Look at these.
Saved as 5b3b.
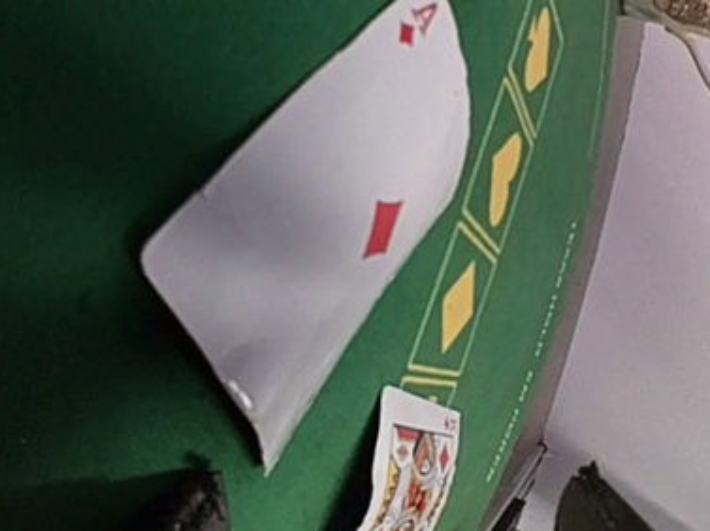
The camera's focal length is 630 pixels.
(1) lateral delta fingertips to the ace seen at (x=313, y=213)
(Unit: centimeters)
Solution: 1.3cm to the left.
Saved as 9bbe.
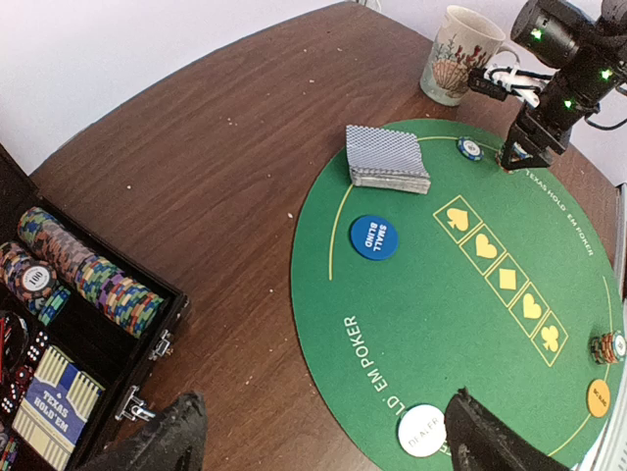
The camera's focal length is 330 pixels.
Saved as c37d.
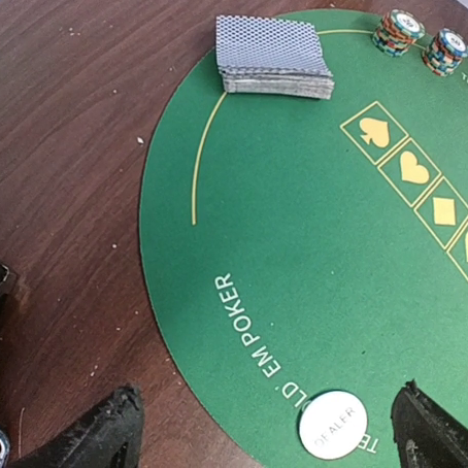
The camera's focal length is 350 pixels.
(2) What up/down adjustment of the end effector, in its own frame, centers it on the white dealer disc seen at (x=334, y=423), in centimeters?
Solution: 11.1cm down.
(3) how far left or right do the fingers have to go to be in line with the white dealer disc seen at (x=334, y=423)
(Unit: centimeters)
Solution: 4.4cm to the right.
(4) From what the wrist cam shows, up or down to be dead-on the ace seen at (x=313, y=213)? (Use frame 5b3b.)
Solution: Up.
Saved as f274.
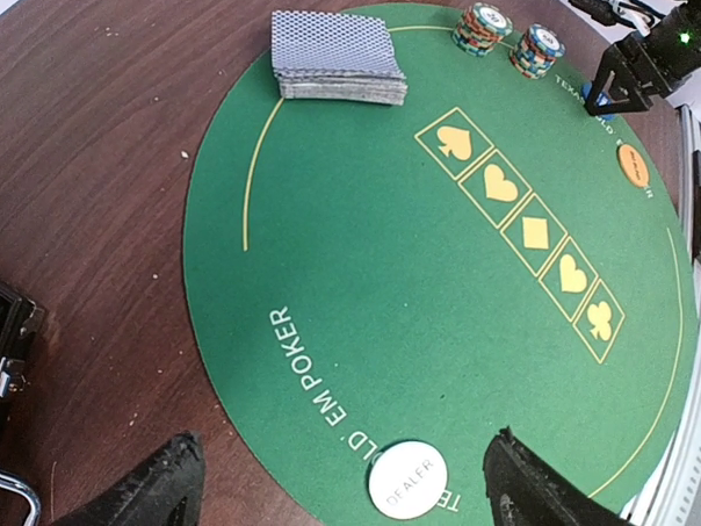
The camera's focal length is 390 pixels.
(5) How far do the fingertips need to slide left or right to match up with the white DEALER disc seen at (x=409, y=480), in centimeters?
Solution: 3.7cm to the right.
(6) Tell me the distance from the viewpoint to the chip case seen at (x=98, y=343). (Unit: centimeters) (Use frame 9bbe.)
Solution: 22.9cm.
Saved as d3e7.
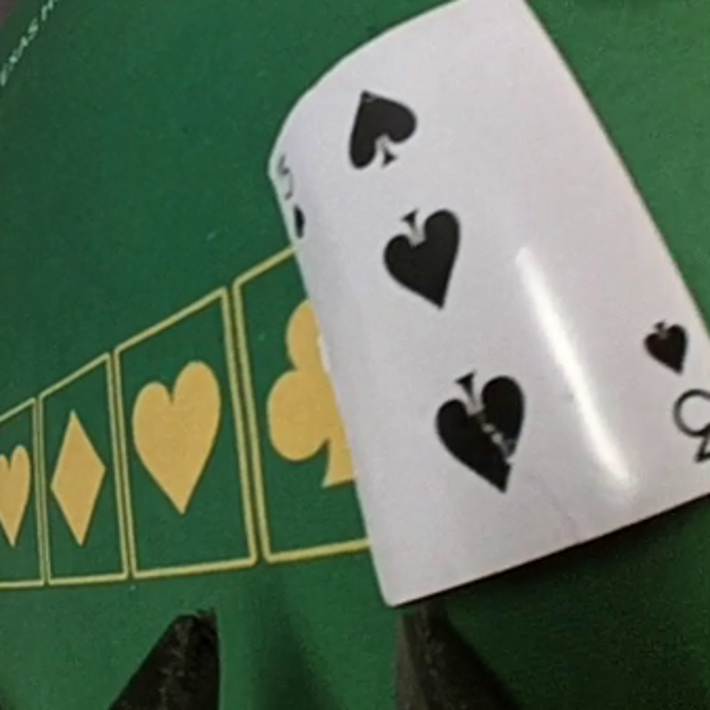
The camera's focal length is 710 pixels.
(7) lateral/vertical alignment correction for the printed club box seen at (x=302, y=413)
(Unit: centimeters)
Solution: 0.1cm to the left and 1.6cm up.
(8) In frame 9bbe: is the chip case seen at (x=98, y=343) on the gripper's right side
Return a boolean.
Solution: False
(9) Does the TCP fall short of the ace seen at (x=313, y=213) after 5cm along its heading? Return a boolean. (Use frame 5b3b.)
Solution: False
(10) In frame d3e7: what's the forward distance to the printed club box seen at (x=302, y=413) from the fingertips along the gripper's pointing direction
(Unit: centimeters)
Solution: 3.7cm.
